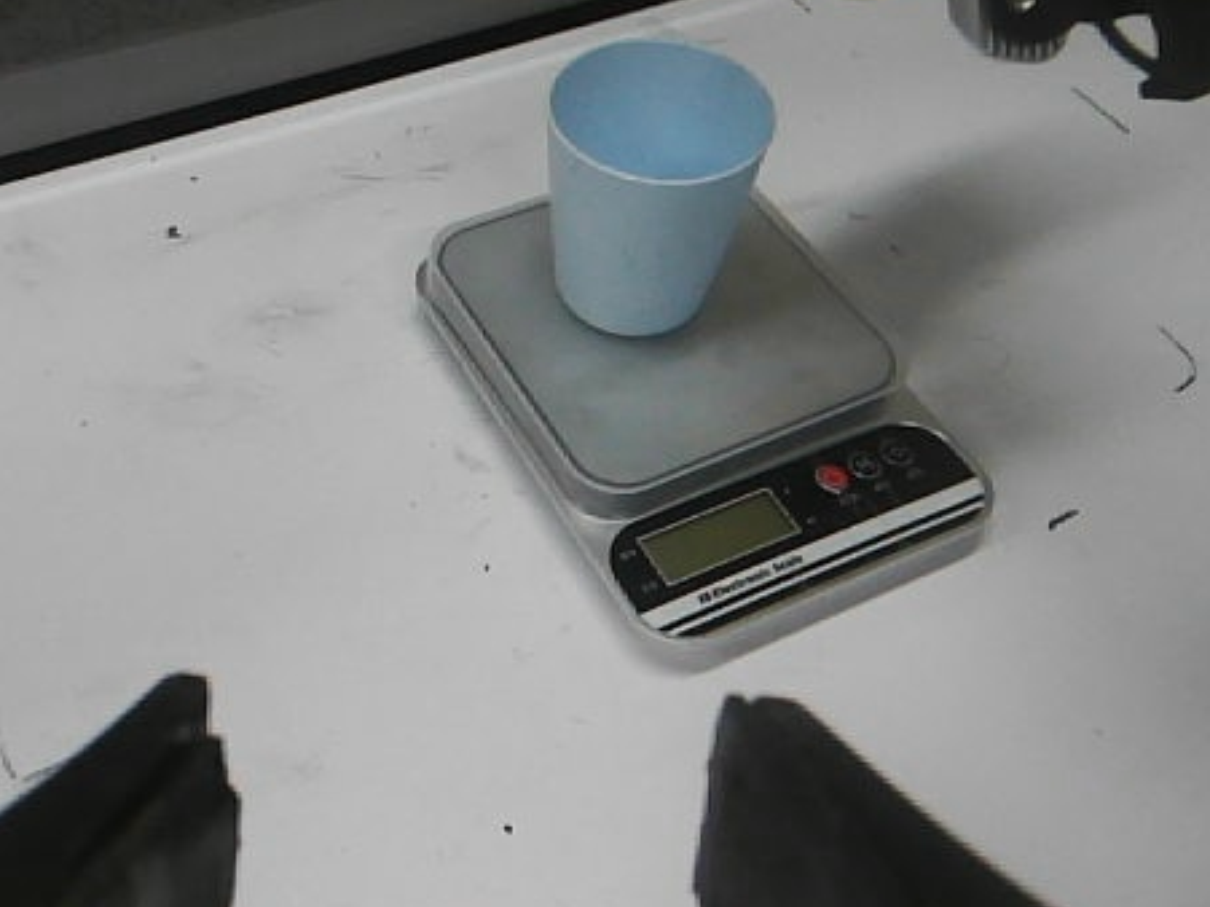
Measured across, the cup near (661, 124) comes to 65mm.
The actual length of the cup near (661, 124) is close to 100mm.
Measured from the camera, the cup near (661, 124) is 473mm away.
